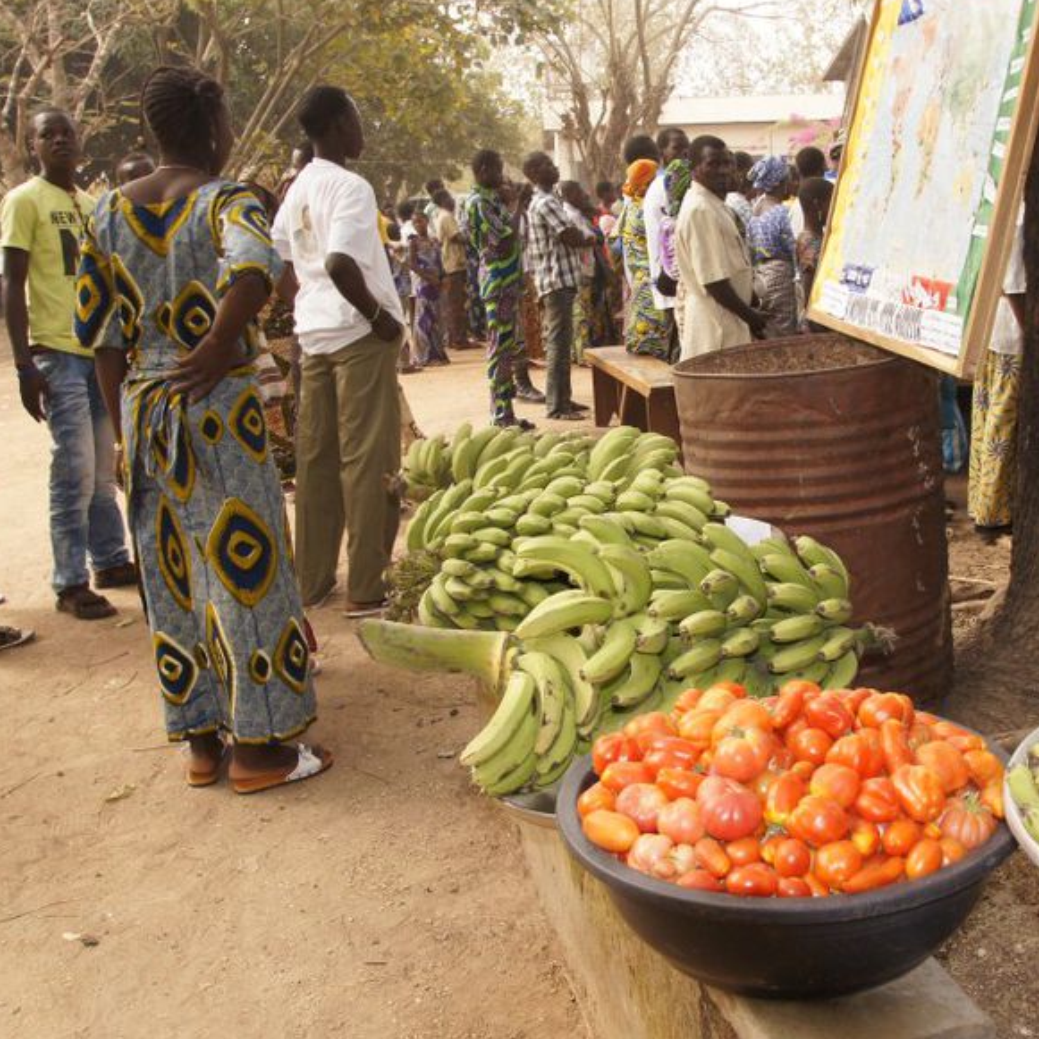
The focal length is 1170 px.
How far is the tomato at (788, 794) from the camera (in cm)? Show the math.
Endpoints: (805, 773), (767, 823)
True size ≈ 9.5 cm
Size in pixels = √((805 - 767)² + (823 - 773)²) = 63 px
Distance from the camera = focal length · true size / size in pixels = 1170 · 9.5 / 63 = 176.4 cm
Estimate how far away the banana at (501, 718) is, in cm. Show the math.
Endpoints: (531, 675), (471, 768)
True size ≈ 21.7 cm
Size in pixels = √((531 - 471)² + (768 - 675)²) = 111 px
Distance from the camera = focal length · true size / size in pixels = 1170 · 21.7 / 111 = 228.7 cm
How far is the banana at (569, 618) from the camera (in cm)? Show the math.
Endpoints: (514, 631), (613, 606)
True size ≈ 21.8 cm
Size in pixels = √((613 - 514)² + (631 - 606)²) = 102 px
Distance from the camera = focal length · true size / size in pixels = 1170 · 21.8 / 102 = 250.1 cm
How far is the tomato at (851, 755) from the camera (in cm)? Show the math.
Endpoints: (825, 760), (884, 760)
True size ≈ 9.2 cm
Size in pixels = 884 - 825 = 59 px
Distance from the camera = focal length · true size / size in pixels = 1170 · 9.2 / 59 = 182.4 cm
